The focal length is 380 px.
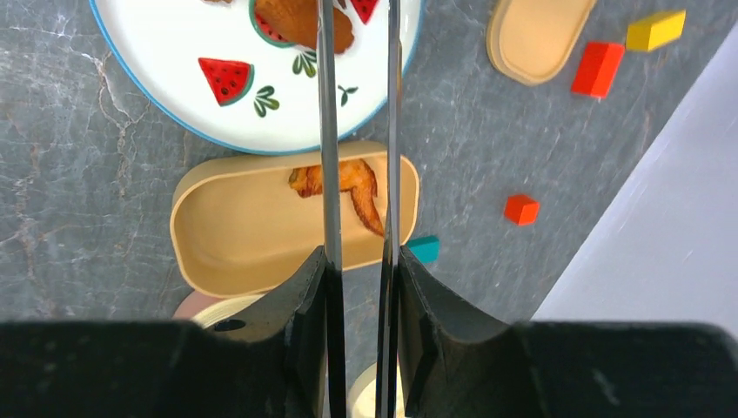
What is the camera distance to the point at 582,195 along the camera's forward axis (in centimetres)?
49.3

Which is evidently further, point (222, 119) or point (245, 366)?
point (222, 119)

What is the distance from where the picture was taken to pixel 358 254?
1.101 feet

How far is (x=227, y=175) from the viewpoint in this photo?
244 millimetres

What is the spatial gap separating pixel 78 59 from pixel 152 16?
51mm

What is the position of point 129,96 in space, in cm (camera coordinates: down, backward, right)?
(-7.3, -24.0, -15.3)

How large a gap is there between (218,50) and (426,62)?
0.17 m

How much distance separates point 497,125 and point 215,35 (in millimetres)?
270

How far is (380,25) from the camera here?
0.28m

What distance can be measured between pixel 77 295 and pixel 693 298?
0.64 meters

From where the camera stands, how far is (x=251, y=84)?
26.0 cm

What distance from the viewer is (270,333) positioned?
6.2 centimetres

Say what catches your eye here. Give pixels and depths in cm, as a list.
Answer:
- tan oval lunch box (235, 235): 30.7 cm

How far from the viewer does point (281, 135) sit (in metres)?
0.28

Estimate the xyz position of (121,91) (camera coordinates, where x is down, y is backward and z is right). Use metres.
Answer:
(-0.075, -0.237, -0.157)

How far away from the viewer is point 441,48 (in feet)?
1.04

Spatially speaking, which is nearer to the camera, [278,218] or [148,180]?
[148,180]

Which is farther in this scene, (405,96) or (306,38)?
(405,96)
